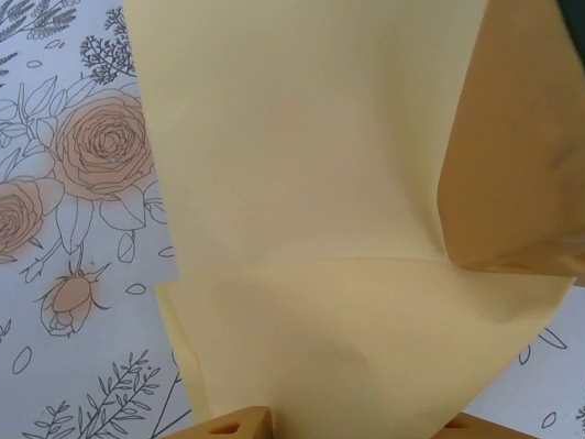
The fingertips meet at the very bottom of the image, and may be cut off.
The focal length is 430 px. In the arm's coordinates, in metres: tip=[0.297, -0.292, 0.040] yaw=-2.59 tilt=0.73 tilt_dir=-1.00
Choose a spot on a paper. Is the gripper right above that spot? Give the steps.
Paper: pixel (313, 220)
Spot straight below the gripper: (338, 425)
Gap right in the image ≈ -0.007 m
Gap up in the image ≈ 0.058 m
Image right, in the arm's axes = (cos(yaw), sin(yaw)) = (cos(-2.59), sin(-2.59)) = (-0.852, -0.524)
Image up, in the arm's axes = (-sin(yaw), cos(yaw)) = (0.524, -0.852)
Move = gap right × image right + gap up × image up = -0.007 × (-0.852, -0.524) + 0.058 × (0.524, -0.852) = (0.036, -0.046) m
Goal = tip + move = (0.297, -0.292) + (0.036, -0.046) = (0.333, -0.338) m
Distance to move = √(0.036² + (-0.046)²) = 0.058 m
Lined up (within 0.02 m)? 0.058 ≥ 0.02, so no
